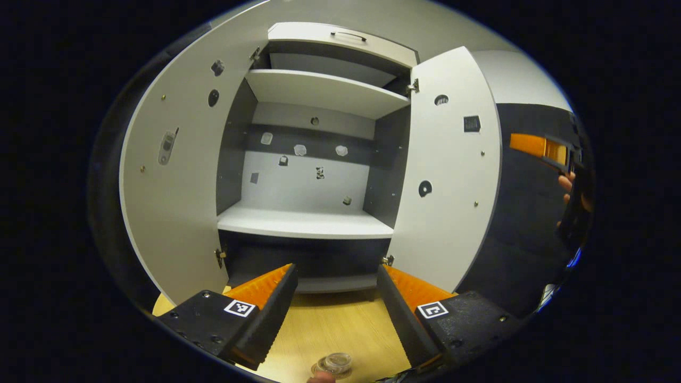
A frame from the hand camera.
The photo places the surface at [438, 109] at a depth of 30.0 cm.
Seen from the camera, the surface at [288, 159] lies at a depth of 59.2 cm.
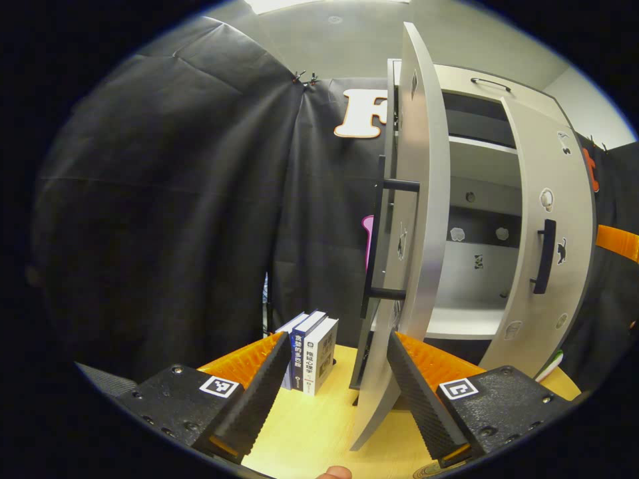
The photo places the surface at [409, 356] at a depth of 9.6 cm.
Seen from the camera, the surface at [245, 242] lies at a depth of 64.0 cm.
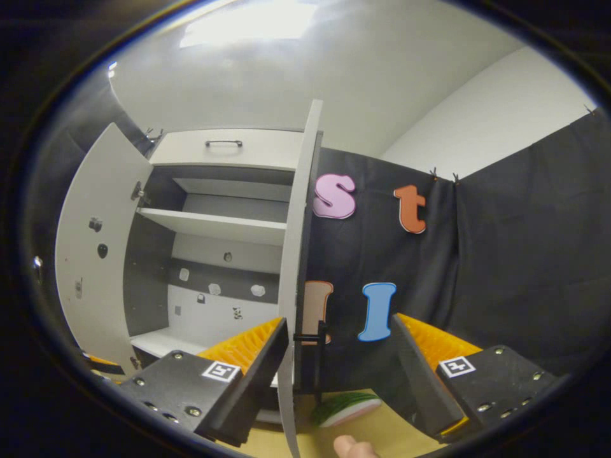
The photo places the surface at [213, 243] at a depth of 63.9 cm.
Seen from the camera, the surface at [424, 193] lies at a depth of 71.8 cm.
